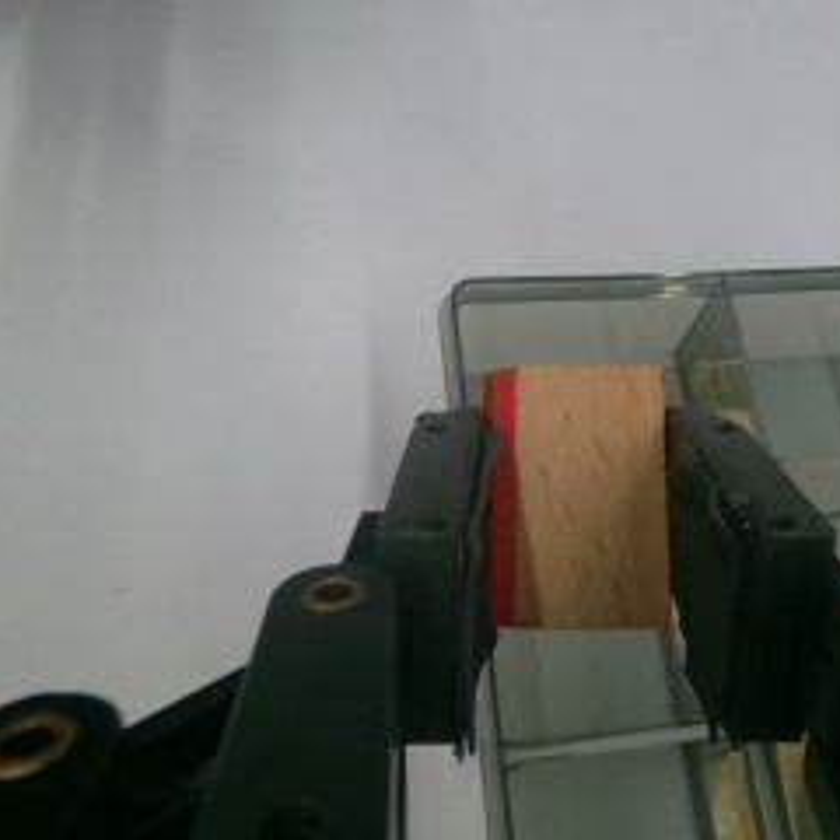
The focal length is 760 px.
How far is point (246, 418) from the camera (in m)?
0.194
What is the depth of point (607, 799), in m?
0.168
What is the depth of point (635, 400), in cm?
8.9
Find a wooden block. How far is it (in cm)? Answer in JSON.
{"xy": [579, 554], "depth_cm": 8.5}
